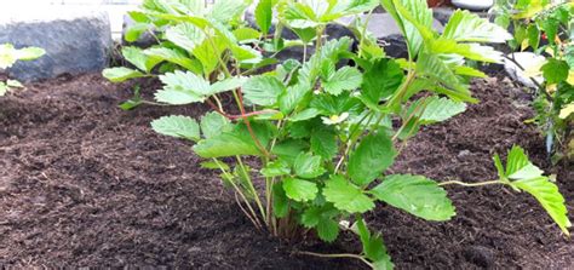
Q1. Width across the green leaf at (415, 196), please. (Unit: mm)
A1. Maybe 33mm.

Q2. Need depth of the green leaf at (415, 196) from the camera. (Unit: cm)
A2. About 85.1cm.

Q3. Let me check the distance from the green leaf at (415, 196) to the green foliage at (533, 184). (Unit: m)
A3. Around 0.100m.

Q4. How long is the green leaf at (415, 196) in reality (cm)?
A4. Around 6.9cm, longest side.

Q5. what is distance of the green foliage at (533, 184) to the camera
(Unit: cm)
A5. 84.0cm from the camera.

